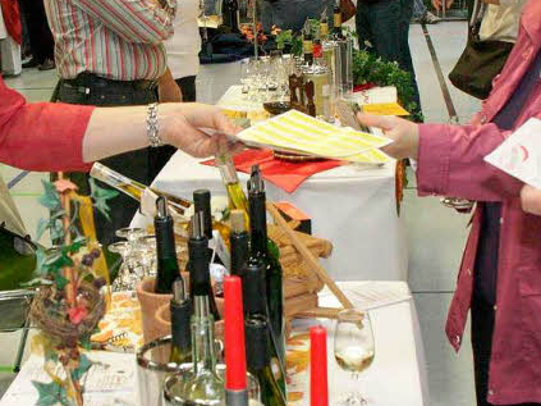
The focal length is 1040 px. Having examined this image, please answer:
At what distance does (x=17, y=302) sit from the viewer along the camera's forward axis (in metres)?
3.68

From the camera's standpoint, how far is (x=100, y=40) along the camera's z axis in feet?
13.6

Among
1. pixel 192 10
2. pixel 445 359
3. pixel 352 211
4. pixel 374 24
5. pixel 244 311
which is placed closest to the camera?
pixel 244 311

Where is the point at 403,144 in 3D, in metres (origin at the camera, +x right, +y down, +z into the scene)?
(0.27, -0.12, 2.10)

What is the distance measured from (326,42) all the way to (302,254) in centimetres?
248

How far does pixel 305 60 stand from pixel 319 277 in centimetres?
228

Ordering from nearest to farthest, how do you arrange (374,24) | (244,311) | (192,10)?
(244,311)
(192,10)
(374,24)

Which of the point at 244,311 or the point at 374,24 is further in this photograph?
the point at 374,24

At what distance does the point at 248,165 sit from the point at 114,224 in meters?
1.04

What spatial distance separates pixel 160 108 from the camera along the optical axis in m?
2.19

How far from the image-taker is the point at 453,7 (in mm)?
13980

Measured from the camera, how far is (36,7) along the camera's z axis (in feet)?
35.9

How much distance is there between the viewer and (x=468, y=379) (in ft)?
12.7

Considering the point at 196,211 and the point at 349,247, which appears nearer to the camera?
the point at 196,211

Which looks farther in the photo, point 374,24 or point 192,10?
point 374,24

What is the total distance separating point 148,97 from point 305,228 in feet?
6.19

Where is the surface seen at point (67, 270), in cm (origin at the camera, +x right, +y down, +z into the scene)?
(-28, 9, 145)

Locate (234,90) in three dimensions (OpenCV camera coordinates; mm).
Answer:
(-163, -515, 4736)

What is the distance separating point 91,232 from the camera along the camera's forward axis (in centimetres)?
158

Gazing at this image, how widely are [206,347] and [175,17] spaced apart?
413 cm

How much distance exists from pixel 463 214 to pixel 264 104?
89.1 inches

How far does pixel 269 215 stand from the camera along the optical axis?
7.10 ft

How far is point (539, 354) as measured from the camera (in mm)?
2091
